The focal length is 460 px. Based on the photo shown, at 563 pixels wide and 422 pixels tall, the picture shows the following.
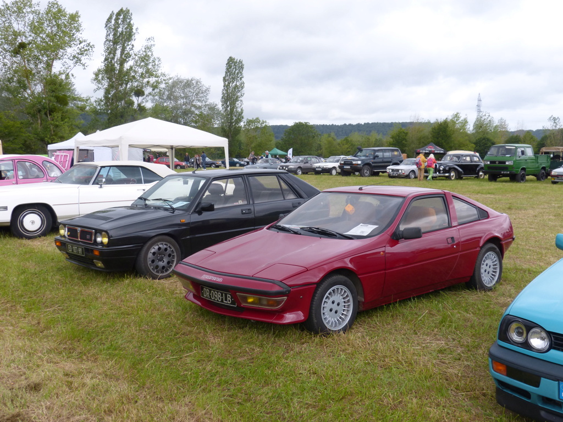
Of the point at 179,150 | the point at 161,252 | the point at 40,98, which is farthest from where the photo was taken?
the point at 179,150

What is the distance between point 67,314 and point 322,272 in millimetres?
2719

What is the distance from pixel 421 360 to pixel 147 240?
3.63 meters

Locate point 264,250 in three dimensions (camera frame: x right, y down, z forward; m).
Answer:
(-0.16, 0.37, 4.32)

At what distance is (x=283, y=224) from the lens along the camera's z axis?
5.07 meters

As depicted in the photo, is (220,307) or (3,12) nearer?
(220,307)

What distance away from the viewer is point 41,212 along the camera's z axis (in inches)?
343

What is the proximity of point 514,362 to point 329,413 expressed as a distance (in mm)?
1123

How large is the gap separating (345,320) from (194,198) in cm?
308

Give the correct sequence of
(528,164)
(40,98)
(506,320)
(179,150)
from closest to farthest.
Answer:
1. (506,320)
2. (528,164)
3. (40,98)
4. (179,150)

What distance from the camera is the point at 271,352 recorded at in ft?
12.3

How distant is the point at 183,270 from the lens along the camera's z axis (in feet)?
14.3

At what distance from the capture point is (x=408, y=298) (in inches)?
186

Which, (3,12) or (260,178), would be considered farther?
(3,12)

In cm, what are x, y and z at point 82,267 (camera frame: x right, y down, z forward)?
(-282, 81, 653)

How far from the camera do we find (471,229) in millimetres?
5129

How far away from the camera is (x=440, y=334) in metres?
4.11

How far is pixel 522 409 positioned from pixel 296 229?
266cm

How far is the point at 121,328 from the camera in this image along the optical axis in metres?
4.28

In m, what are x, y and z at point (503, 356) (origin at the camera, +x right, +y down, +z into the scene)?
(1.27, 0.83, 2.63)

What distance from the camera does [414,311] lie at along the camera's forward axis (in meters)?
4.61

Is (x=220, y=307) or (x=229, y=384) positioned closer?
(x=229, y=384)

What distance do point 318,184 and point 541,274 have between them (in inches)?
744
